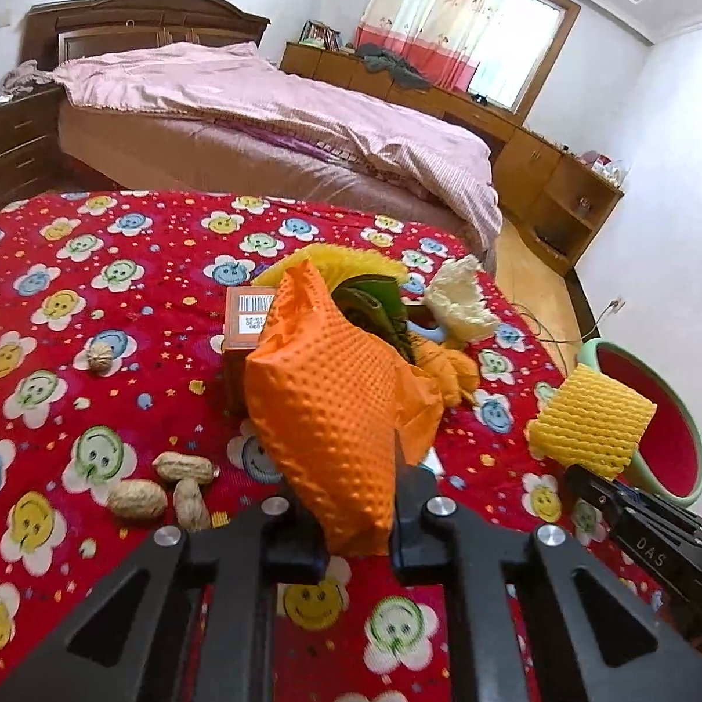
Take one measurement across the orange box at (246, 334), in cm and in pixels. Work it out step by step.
True span ≈ 6.7 cm
Endpoints: (240, 415), (251, 286)
Span in pixels = √((251 − 240)² + (415 − 286)²) = 129 px
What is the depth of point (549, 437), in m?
0.22
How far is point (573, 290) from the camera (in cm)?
209.3
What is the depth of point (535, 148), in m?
2.35
